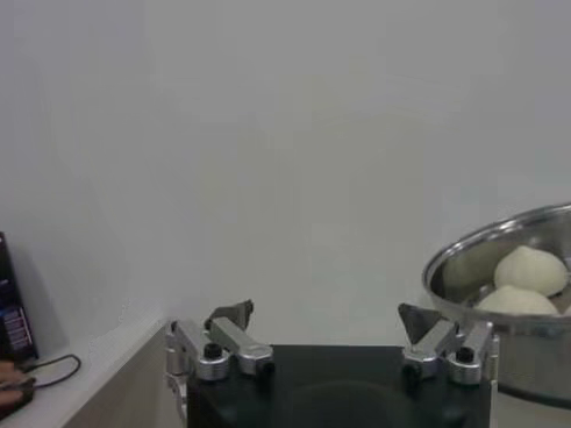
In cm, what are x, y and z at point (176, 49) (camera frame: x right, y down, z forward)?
(-18.9, -28.6, 68.5)

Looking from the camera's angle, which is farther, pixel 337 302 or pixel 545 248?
pixel 337 302

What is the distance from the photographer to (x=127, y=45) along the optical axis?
69.4 cm

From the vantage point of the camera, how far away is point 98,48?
70.0 centimetres

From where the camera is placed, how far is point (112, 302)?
750 mm

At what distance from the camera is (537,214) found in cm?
46.4

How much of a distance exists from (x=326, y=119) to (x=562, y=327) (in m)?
0.50

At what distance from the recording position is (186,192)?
2.334 ft

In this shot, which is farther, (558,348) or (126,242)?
(126,242)

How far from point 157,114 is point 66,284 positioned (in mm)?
369

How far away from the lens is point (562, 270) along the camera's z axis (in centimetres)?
41.5

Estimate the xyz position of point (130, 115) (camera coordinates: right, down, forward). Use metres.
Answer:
(-0.275, -0.175, 0.707)

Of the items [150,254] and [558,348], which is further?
[150,254]

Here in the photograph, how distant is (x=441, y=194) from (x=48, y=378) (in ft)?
2.30

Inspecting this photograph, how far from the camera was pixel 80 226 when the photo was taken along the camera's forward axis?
740 mm

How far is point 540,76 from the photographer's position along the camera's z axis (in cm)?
61.8

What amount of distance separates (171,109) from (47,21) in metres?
0.27
